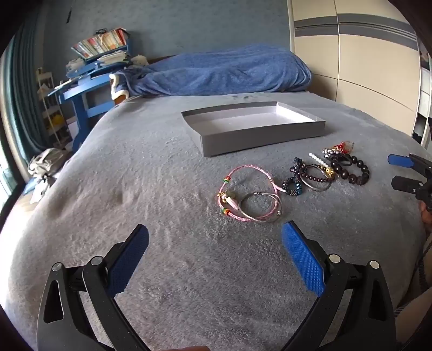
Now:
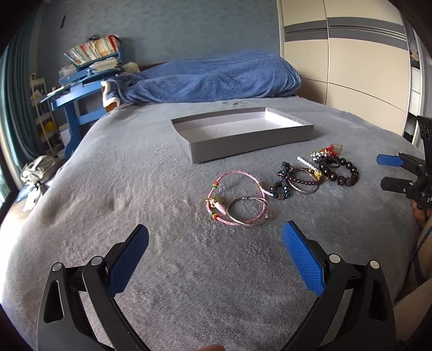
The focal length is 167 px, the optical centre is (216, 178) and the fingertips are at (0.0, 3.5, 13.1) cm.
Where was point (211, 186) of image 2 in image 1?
[222, 180]
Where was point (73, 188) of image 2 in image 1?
[81, 180]
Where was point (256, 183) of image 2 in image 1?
[268, 179]
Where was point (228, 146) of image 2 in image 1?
[239, 140]
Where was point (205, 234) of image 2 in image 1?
[216, 230]
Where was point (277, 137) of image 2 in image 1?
[289, 132]
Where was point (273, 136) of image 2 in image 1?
[285, 131]
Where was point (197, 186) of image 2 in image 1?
[208, 180]
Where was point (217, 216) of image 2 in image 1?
[229, 211]
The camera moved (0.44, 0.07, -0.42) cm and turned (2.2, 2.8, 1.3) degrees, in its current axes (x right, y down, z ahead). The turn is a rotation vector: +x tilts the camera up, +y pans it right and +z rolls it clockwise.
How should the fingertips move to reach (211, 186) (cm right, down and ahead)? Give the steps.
Match in image 1: (222, 180)
Lens distortion: small
Without the rotation = (222, 180) rotated by (-2.2, -2.8, -1.3) degrees = (214, 186)
Parallax in x = 214 - 211 = 3 px, too small to triangulate
Depth by eye ~ 21.4 cm
Right of the camera = (x - centre x) * depth / focal length = (211 - 216) * 21.4 / 167 = -0.6 cm
Down from the camera = (y - centre y) * depth / focal length = (186 - 178) * 21.4 / 167 = 1.0 cm
Offset = (right, down, depth) - fingertips = (-0.6, 1.0, 21.4) - (0.0, 3.5, 13.1) = (-0.6, -2.5, 8.3) cm
Between the fingers? no
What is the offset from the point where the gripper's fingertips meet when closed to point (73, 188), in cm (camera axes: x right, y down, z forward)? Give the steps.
Match in image 1: (81, 180)
Lens distortion: too large to triangulate
Depth by eye ~ 20.6 cm
Right of the camera ~ -24.2 cm
Down from the camera ~ 1.6 cm
Offset = (right, down, depth) - fingertips = (-24.2, 1.6, 20.6) - (0.0, 3.5, 13.1) = (-24.2, -1.9, 7.5) cm
Between the fingers? no
